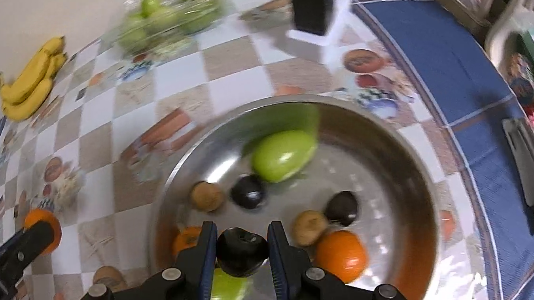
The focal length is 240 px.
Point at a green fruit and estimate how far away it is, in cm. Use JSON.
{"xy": [281, 154], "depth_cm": 18.0}
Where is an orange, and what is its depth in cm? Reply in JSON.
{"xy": [340, 252], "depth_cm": 14.2}
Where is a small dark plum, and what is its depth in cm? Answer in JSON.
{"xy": [241, 250], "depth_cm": 11.0}
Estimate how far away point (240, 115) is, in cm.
20.0
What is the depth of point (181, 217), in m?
0.200
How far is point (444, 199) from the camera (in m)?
0.160
